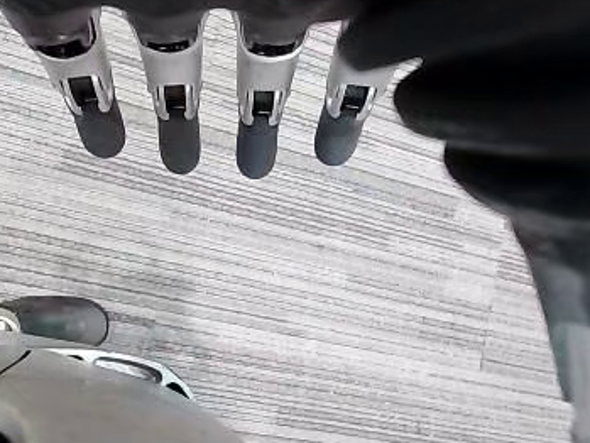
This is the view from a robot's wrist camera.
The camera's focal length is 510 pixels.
Operator: Compute the depth of point (29, 413) in camera coordinates. I need it in millimetres. Leave out the unit.
Robot: 119
Operator: Between point (555, 151) and point (404, 416), which is further from where the shot was taken?
Robot: point (404, 416)
Operator: Give an estimate of the distance between point (555, 151) and point (46, 117). I need it in millimetres. Leave out the unit.
Robot: 584
Operator: Along the optical axis, what's the offset from point (51, 16) to point (46, 117)? I need it in millimetres. Leave out the unit.
Robot: 464
Operator: In the actual world, point (29, 413) is how far from point (328, 289)? I need it in millimetres. Leave out the unit.
Robot: 545
Operator: Tell me which of point (26, 386) and point (328, 289) sits nearer to the lens.
Robot: point (26, 386)
Operator: Please determine how far apart point (26, 386) and point (51, 16) are. I need it in millimetres. Leave out the unit.
Robot: 97
